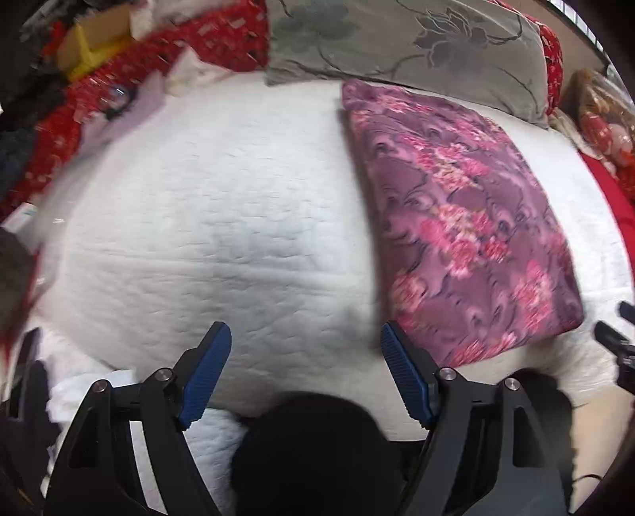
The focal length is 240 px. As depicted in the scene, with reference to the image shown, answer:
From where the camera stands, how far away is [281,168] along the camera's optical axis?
0.675ft

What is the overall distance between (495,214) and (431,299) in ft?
0.299

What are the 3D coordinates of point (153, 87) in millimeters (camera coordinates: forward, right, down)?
(356, -345, -387)

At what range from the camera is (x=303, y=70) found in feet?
0.973

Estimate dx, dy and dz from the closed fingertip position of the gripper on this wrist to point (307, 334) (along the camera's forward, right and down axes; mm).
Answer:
(19, -1, 11)

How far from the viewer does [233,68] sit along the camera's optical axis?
395 mm

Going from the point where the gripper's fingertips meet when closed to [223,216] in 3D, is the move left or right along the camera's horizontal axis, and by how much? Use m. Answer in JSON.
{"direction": "left", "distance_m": 0.071}

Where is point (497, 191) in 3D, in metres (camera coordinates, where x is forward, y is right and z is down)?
(0.149, 0.153, -0.057)

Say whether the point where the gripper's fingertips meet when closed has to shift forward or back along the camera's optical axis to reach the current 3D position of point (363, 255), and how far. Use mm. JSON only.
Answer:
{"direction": "forward", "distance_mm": 30}

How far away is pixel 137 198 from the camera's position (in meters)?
0.213

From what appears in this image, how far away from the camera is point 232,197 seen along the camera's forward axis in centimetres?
19.9

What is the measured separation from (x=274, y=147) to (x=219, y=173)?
2.33 inches

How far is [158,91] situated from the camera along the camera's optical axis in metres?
0.348

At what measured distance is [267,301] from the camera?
0.160 meters

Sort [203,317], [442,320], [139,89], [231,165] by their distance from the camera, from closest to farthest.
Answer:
[442,320], [203,317], [231,165], [139,89]

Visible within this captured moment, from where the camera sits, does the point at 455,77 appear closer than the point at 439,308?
No

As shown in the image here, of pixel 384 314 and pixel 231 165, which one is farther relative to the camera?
pixel 231 165

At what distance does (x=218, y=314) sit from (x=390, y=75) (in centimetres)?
41.3

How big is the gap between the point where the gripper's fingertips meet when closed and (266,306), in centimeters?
4.0

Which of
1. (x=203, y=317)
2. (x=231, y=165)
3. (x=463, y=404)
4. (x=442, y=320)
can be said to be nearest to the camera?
(x=463, y=404)

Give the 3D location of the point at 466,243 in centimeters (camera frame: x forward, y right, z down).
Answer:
(13.3, 10.1, -1.2)

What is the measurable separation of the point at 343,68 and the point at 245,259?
0.337 m

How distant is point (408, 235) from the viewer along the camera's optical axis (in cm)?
13.7

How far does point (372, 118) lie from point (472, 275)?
0.166 metres

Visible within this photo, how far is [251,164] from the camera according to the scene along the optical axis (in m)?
0.214

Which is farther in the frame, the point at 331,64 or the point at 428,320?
the point at 331,64

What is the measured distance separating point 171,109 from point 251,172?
0.260 meters
